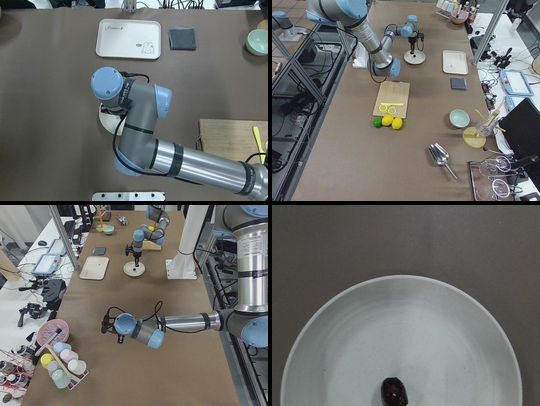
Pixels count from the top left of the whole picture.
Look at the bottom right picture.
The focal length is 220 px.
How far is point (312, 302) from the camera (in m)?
0.228
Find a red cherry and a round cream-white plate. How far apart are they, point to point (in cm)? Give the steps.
Red cherry: pixel (394, 394), depth ~ 19.9 cm
Round cream-white plate: pixel (355, 334), depth ~ 21.8 cm
Offset across the image ~ 6.4 cm
Depth offset = 21.8 - 19.9 = 1.9 cm
Total distance = sqrt(offset across the image**2 + depth offset**2) = sqrt(6.4**2 + 1.9**2) = 6.7 cm
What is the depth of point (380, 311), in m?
0.217
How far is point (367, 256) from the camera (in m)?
0.231
